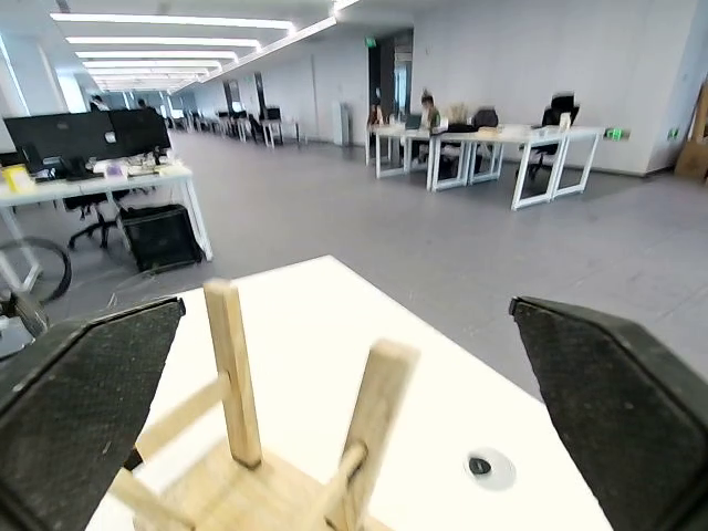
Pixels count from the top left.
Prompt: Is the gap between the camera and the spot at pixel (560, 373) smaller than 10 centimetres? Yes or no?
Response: Yes.

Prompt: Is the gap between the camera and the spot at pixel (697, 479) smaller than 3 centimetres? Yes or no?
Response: No.

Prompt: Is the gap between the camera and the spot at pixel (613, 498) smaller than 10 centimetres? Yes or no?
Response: Yes.

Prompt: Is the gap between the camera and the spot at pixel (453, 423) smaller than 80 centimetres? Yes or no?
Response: Yes.

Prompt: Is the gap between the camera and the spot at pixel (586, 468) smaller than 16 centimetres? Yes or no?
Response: Yes.

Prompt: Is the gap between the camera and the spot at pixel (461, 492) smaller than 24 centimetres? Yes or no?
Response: No.

